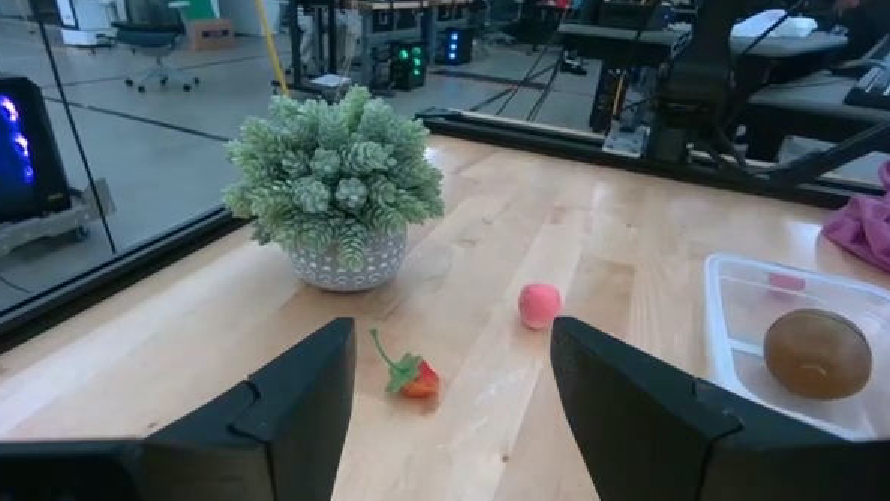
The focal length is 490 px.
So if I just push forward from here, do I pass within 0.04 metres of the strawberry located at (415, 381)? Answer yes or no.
no

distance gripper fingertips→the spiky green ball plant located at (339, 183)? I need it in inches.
8.6 inches

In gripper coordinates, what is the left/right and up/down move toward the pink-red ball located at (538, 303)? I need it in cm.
7.6 centimetres right, 9.0 centimetres down

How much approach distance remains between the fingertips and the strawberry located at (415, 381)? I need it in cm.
14.0 centimetres

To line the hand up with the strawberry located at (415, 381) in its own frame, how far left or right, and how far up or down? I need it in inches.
0.4 inches left, 4.2 inches down

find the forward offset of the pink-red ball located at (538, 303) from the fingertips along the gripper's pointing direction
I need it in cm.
21.2 centimetres

